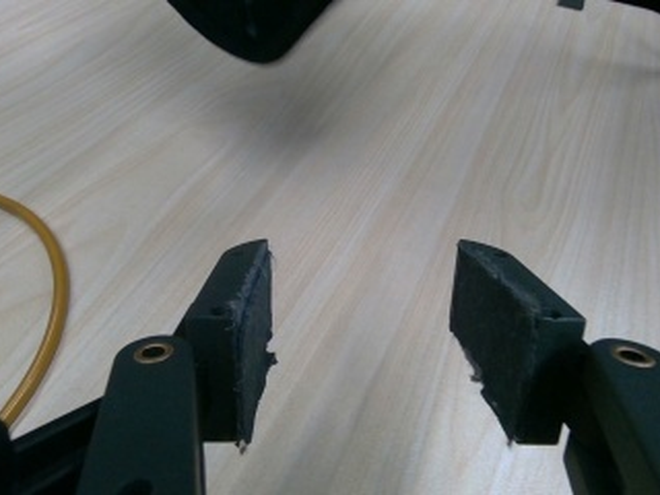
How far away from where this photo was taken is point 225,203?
217mm

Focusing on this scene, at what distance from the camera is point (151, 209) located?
0.211 metres

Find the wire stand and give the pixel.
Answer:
(60, 300)

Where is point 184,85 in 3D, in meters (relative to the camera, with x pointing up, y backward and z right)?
(0.100, -0.275, -0.090)

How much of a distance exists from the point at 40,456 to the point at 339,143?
21.4 cm

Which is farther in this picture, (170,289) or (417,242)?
(417,242)

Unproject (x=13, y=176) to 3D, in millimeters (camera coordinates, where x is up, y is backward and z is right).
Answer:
(35, -219, -157)

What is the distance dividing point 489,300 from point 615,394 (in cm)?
2.9

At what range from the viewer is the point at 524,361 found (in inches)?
2.96

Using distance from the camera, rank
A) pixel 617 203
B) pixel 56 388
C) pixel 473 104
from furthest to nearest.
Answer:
pixel 473 104, pixel 617 203, pixel 56 388

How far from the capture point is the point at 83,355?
0.165 m

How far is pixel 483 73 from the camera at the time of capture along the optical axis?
0.308 meters

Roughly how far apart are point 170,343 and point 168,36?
0.998 feet

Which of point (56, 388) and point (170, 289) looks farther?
point (170, 289)

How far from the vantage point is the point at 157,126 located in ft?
0.819

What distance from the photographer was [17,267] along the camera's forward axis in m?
0.185

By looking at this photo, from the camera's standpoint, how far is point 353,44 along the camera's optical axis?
0.322 metres
